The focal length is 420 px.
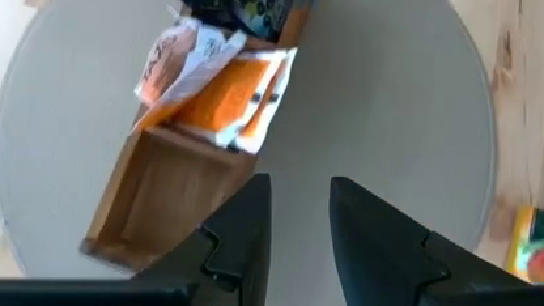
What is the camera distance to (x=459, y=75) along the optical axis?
323 mm

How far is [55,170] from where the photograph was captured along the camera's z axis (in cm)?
31.7

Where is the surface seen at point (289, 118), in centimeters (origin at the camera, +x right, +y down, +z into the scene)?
(1.3, -2.6, 32.0)

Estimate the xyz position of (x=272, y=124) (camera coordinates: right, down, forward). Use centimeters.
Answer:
(0.0, -2.1, 31.9)

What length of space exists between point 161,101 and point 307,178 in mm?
119

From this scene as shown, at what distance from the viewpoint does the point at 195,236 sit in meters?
0.073

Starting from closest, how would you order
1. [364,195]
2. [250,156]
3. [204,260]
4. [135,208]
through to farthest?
[204,260] → [364,195] → [250,156] → [135,208]

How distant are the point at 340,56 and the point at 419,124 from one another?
79 mm

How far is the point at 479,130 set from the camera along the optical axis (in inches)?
12.41

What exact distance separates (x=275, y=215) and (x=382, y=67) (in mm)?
139

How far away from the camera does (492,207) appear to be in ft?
1.003

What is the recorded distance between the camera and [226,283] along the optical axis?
2.29 inches

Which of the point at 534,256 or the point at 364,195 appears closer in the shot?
the point at 364,195

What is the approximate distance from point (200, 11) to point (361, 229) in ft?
0.730

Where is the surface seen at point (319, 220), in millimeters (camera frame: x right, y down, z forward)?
(34, 48, 307)

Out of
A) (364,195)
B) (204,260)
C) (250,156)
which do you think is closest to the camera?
(204,260)

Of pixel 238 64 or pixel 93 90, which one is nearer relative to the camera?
pixel 238 64

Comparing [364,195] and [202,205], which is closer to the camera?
[364,195]

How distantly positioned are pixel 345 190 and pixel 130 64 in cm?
27.7

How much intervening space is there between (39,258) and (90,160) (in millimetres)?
77

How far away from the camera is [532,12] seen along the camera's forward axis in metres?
0.331

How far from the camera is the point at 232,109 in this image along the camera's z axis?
27.0 centimetres

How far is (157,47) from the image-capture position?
247mm
